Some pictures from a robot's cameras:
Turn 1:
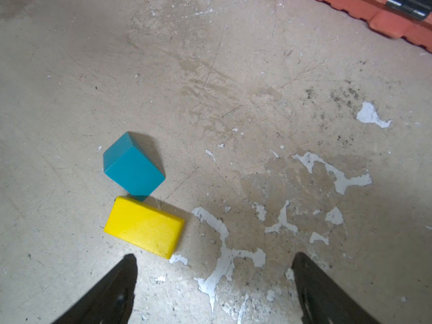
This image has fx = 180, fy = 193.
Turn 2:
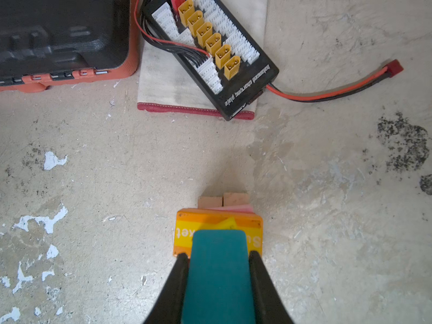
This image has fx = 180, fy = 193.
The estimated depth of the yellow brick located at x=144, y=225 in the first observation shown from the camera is 145 mm.
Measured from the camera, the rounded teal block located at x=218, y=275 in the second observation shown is 77 mm away.
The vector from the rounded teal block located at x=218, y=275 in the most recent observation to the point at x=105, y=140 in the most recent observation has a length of 201 mm.
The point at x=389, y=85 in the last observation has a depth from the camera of 193 mm.
